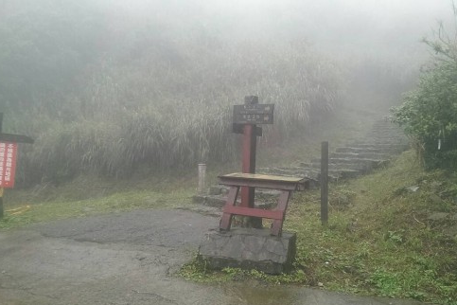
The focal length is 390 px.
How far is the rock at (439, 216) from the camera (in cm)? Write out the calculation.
Edge pixels: (428, 216), (448, 216)
True size ~ 26.9 cm
Size in pixels = 448 - 428 = 20 px
Depth = focal length * true size / size in pixels = 390 * 26.9 / 20 = 524.5 cm
